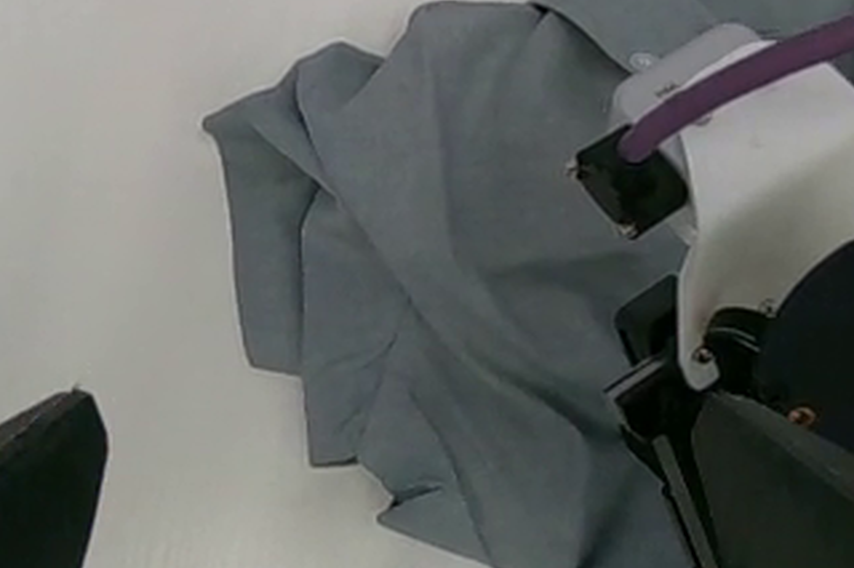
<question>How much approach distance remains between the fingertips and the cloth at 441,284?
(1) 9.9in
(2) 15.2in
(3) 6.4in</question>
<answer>(3)</answer>
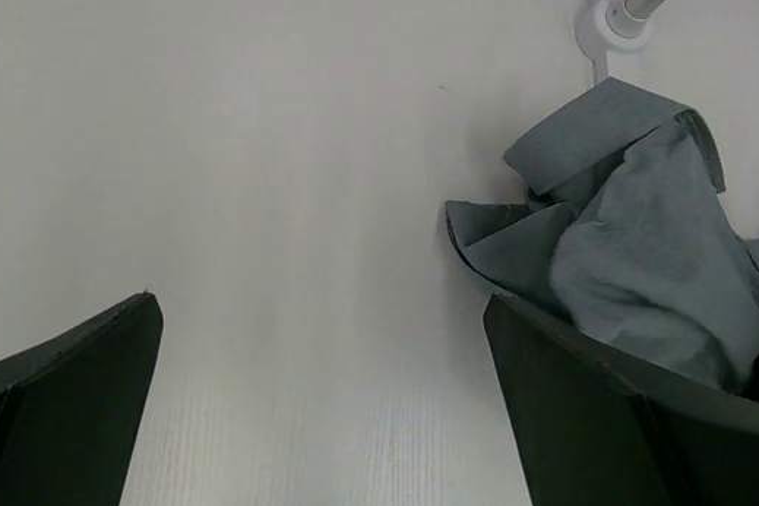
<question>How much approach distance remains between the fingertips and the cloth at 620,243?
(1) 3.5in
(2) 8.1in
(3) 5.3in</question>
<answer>(3)</answer>
